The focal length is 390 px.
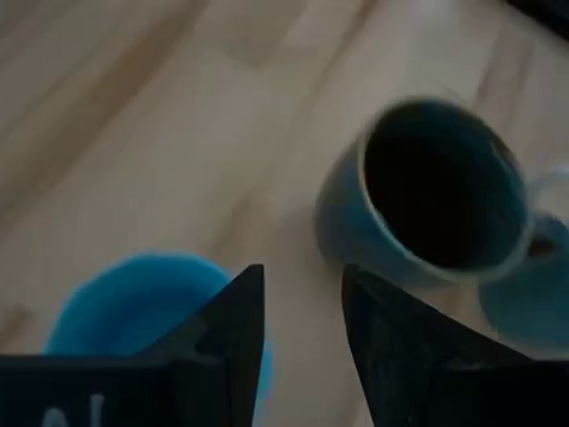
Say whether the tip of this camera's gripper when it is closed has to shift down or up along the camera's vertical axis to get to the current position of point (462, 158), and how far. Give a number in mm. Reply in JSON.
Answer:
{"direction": "up", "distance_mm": 53}

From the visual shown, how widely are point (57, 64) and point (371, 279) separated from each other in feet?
0.96

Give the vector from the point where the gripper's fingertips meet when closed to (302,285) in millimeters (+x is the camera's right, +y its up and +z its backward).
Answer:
(6, -31, -164)

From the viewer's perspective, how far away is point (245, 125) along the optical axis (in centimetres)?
30.4

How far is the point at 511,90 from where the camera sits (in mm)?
401

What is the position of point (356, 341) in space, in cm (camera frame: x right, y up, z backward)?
(1.7, -3.1, -9.2)

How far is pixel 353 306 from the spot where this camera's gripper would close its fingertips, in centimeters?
1.9

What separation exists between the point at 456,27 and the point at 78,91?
374 mm

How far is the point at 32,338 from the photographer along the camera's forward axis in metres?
0.22

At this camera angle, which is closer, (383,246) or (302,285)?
(383,246)

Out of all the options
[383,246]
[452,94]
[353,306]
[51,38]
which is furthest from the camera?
[452,94]

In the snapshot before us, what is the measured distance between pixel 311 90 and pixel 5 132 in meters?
0.23

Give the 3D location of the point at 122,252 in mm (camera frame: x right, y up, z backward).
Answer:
(-107, -25, -249)

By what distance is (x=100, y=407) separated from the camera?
3.4 cm

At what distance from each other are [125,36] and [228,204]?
161 mm

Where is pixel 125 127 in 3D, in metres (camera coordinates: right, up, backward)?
(-0.116, 0.063, -0.276)

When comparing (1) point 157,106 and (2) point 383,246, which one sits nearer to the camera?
(2) point 383,246

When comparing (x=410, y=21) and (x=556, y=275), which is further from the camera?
(x=410, y=21)

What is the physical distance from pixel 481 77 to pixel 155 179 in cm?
33.8

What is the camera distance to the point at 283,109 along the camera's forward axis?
31.8 centimetres

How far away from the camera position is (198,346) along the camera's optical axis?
6.1 cm

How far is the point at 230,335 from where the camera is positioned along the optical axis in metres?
0.07

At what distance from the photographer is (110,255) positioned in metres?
0.25

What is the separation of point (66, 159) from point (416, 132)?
0.23 metres

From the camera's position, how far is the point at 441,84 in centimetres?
37.6

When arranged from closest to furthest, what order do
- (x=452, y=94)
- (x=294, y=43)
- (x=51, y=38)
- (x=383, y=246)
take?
(x=383, y=246) → (x=51, y=38) → (x=294, y=43) → (x=452, y=94)

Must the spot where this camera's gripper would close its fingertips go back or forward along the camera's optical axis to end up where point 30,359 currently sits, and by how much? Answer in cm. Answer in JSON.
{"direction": "back", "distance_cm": 7.5}
